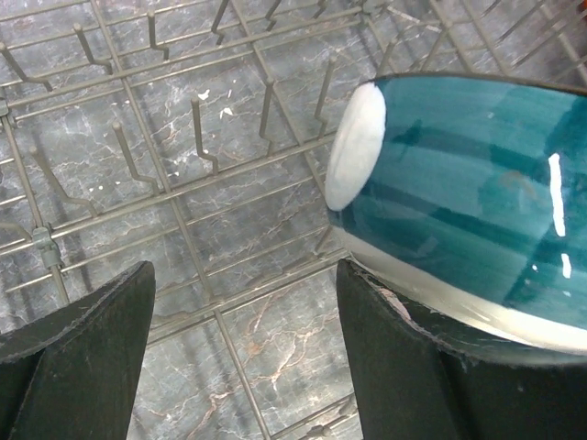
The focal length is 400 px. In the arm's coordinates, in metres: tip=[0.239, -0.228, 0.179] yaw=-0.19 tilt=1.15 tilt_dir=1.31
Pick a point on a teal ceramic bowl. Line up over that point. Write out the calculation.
Teal ceramic bowl: pixel (479, 187)
Spot straight below the gripper: (210, 301)
Gap right in the image ≈ 0.042 m
Gap up in the image ≈ 0.009 m
Image right, in the arm's axes = (cos(yaw), sin(yaw)) = (cos(-0.19), sin(-0.19)) = (0.982, -0.189)
Image up, in the arm's axes = (-sin(yaw), cos(yaw)) = (0.189, 0.982)
Move = gap right × image right + gap up × image up = 0.042 × (0.982, -0.189) + 0.009 × (0.189, 0.982) = (0.043, 0.001) m
New position = tip + move = (0.239, -0.228) + (0.043, 0.001) = (0.282, -0.227) m
Distance to move = √(0.043² + 0.001²) = 0.043 m
Lined up before the move (within 0.02 m)? 0.043 ≥ 0.02, so no
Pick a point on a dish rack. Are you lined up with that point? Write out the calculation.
Dish rack: pixel (95, 133)
Spot straight below the gripper: (210, 301)
Gap right in the image ≈ -0.097 m
Gap up in the image ≈ 0.133 m
Image right, in the arm's axes = (cos(yaw), sin(yaw)) = (cos(-0.19), sin(-0.19)) = (0.982, -0.189)
Image up, in the arm's axes = (-sin(yaw), cos(yaw)) = (0.189, 0.982)
Move = gap right × image right + gap up × image up = -0.097 × (0.982, -0.189) + 0.133 × (0.189, 0.982) = (-0.070, 0.149) m
New position = tip + move = (0.239, -0.228) + (-0.070, 0.149) = (0.169, -0.079) m
Distance to move = √((-0.070)² + 0.149²) = 0.165 m
Lined up (within 0.02 m)? 0.165 ≥ 0.02, so no
